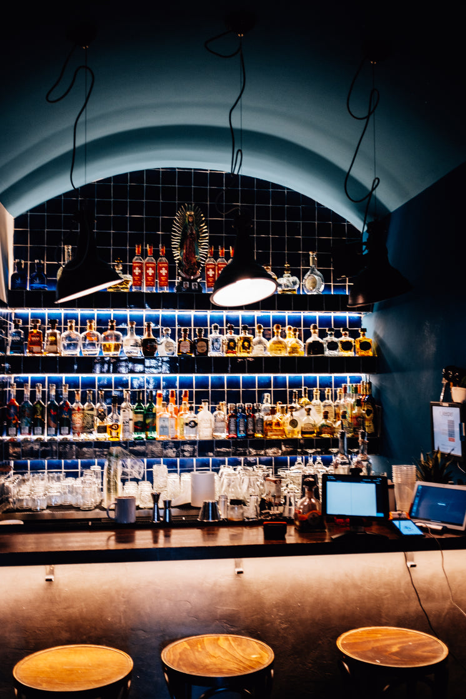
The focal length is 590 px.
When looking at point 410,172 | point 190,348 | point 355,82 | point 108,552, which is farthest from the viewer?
point 190,348

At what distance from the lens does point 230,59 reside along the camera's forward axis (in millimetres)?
3193

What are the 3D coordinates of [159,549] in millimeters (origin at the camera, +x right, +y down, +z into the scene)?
(-319, 868, 2547)

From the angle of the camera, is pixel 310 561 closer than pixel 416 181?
Yes

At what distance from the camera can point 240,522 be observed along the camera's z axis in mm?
3006

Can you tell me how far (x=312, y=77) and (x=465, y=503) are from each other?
2.44 m

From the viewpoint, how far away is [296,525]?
2891 mm

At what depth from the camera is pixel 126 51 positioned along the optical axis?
3.04 metres

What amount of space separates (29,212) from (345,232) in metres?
2.82

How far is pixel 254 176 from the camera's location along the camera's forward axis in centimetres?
523

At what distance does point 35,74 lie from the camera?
2.98 m

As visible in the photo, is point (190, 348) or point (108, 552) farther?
point (190, 348)

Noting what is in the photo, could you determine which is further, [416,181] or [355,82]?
[416,181]

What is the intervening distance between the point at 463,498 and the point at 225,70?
265cm

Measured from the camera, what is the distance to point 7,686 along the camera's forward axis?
2.59 meters

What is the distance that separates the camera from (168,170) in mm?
5176

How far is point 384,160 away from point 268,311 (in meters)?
1.52

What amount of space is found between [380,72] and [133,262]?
8.37 ft

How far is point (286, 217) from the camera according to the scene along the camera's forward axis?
5.34 metres

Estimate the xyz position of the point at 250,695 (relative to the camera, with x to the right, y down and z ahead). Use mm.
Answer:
(65, 1268, 2148)

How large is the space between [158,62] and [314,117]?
3.74 ft

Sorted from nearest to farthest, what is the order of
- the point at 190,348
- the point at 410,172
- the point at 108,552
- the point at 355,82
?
the point at 108,552
the point at 355,82
the point at 410,172
the point at 190,348

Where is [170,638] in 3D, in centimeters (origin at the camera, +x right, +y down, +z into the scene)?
(-28, 131, 266)
